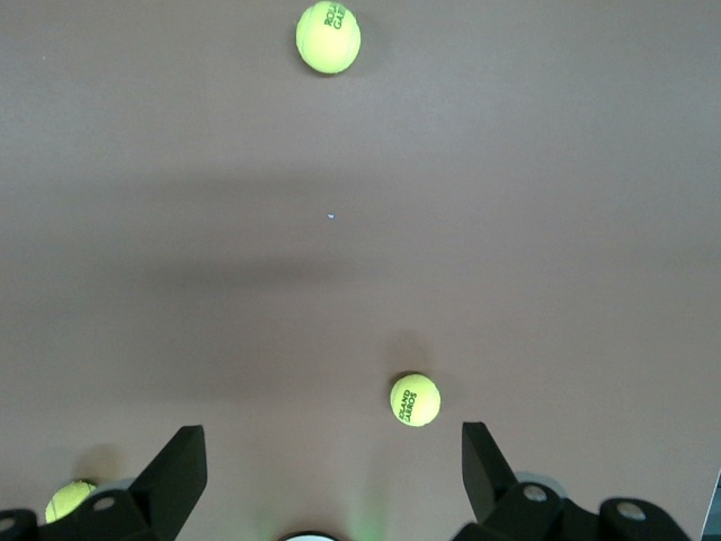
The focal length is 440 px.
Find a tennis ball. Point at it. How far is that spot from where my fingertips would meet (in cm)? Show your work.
Where the fingertips would meet: pixel (334, 431), depth ≈ 16.4 cm
Tennis ball: pixel (327, 33), depth ≈ 44.0 cm
Ahead = object depth − fingertip depth = 44.0 − 16.4 = 27.6 cm
Right of the fingertips ≈ -2.6 cm
Down from the fingertips ≈ -30.2 cm
Distance = √(ahead² + right² + down²) = √(27.6² + (-2.6)² + (-30.2)²) = 41.0 cm
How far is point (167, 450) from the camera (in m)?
0.129
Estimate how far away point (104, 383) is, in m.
0.607
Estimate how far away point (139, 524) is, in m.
0.094
